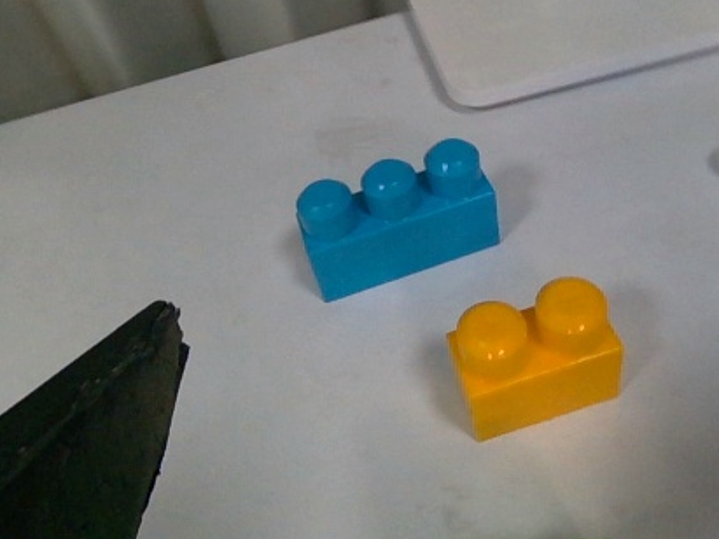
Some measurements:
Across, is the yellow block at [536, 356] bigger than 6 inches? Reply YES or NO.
NO
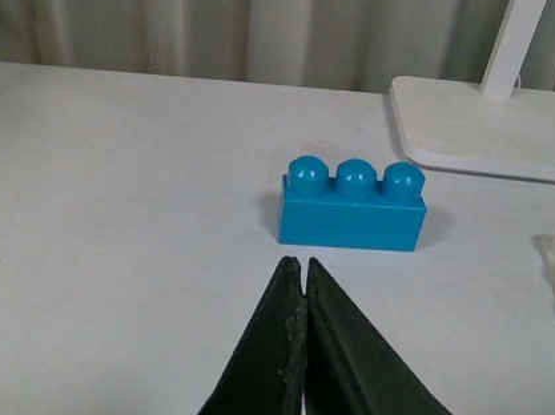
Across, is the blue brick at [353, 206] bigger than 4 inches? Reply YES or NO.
NO
